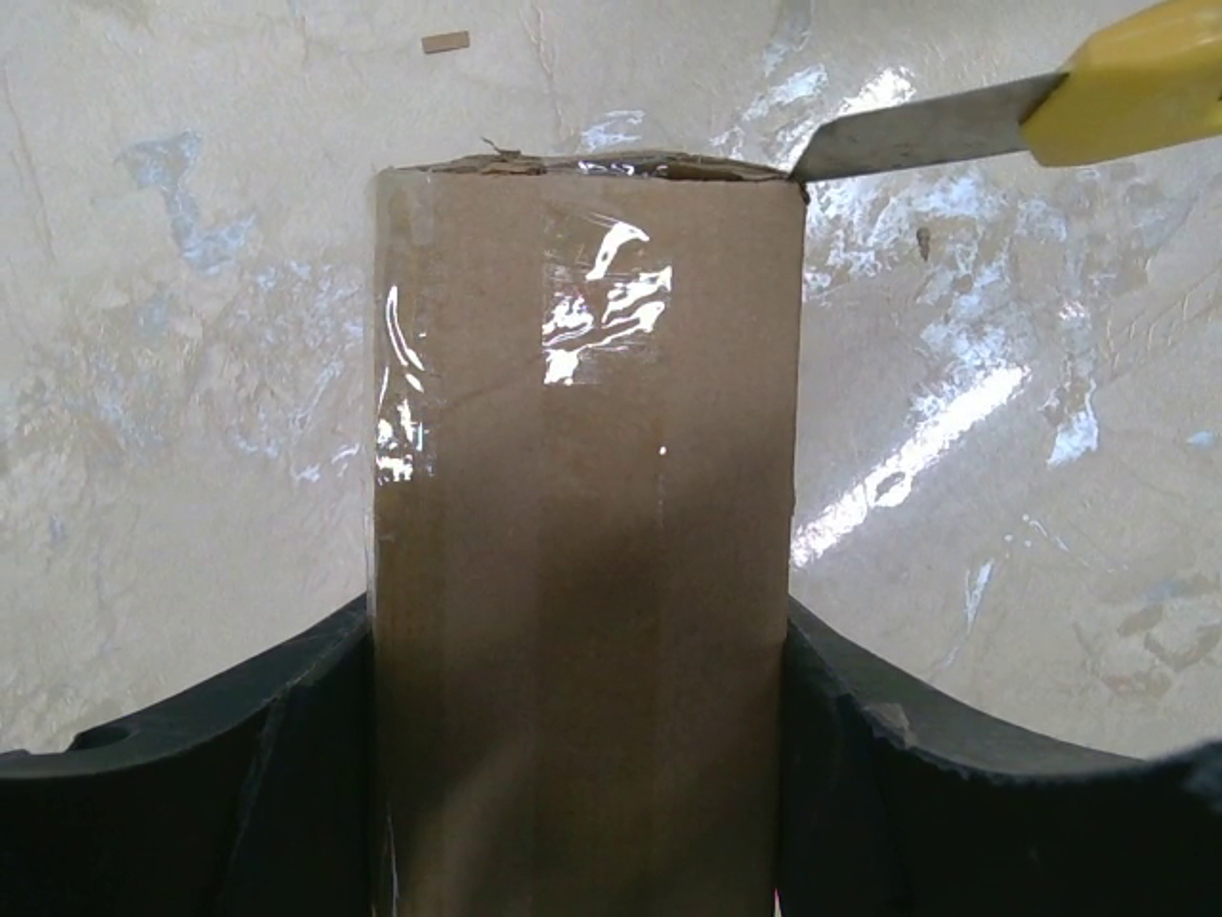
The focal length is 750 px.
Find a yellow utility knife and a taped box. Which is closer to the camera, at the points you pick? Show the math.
Yellow utility knife: at (1138, 90), depth ≈ 7.6 cm
Taped box: at (583, 335), depth ≈ 10.3 cm
Comparison: 7.6 < 10.3
Closer: yellow utility knife
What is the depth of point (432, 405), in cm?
10.4
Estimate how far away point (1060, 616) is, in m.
0.291
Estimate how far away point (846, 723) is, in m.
0.082
